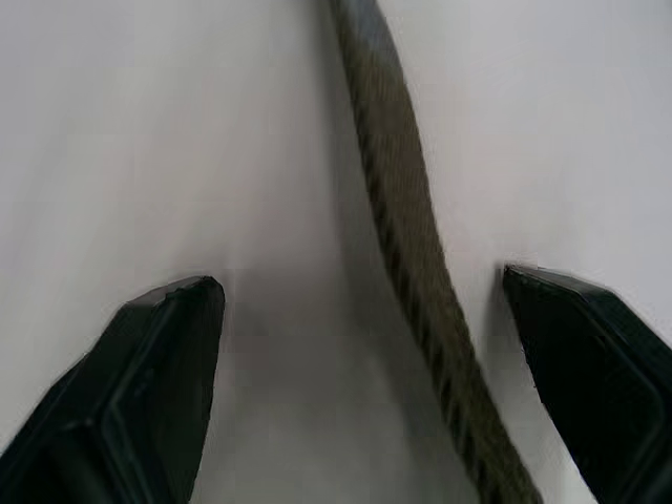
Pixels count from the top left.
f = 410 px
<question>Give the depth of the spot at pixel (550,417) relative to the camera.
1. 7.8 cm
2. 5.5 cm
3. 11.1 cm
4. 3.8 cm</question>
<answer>1</answer>
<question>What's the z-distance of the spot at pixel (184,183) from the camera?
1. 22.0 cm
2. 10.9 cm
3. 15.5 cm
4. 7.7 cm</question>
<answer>2</answer>
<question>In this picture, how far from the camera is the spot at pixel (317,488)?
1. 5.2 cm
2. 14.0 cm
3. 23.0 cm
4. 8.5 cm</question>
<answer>4</answer>
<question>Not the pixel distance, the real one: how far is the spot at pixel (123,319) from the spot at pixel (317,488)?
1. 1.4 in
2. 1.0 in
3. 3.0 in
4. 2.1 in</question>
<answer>4</answer>
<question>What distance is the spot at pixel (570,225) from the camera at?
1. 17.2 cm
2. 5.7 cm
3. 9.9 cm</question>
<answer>3</answer>
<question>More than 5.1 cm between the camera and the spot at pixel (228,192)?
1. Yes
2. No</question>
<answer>1</answer>
